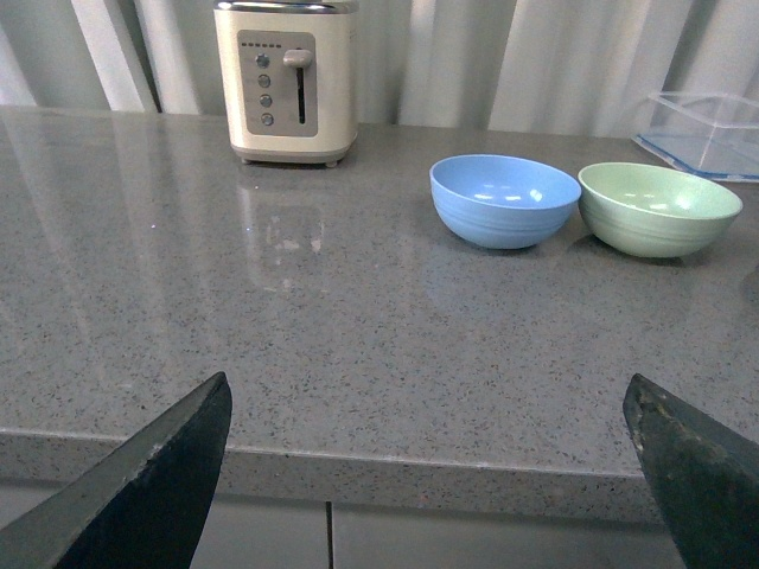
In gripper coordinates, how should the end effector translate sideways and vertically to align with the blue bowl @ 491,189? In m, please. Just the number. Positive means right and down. (0.105, 0.079)
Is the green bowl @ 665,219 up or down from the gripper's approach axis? down
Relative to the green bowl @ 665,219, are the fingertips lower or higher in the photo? lower
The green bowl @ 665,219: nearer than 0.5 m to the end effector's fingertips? yes
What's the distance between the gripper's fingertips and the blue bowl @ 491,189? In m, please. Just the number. 0.409
